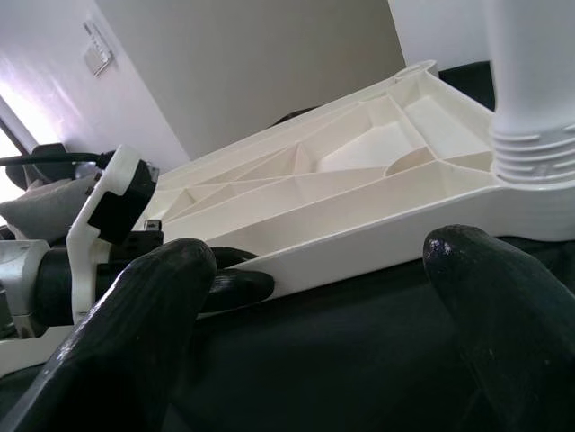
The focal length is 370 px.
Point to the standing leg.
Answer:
[530, 143]

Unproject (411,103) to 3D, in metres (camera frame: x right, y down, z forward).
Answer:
(0.133, -0.114, 0.389)

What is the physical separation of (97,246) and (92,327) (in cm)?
15.8

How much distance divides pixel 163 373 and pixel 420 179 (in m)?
0.191

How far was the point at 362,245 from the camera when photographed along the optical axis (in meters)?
0.200

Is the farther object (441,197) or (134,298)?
(441,197)

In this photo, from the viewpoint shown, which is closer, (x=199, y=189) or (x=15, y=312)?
(x=15, y=312)

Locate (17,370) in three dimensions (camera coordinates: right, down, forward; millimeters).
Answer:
(-190, 113, 253)

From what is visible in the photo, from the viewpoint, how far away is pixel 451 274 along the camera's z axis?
8.6cm

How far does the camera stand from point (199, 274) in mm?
88

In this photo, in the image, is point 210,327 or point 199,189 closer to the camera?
point 210,327

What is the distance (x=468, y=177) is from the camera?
0.202 metres

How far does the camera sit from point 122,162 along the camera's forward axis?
192 mm

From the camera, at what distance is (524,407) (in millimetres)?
63

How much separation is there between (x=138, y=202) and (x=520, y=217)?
195 millimetres

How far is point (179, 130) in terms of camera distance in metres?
0.994

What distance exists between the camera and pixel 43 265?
20.5 cm

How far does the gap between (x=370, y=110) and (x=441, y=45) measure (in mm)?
155
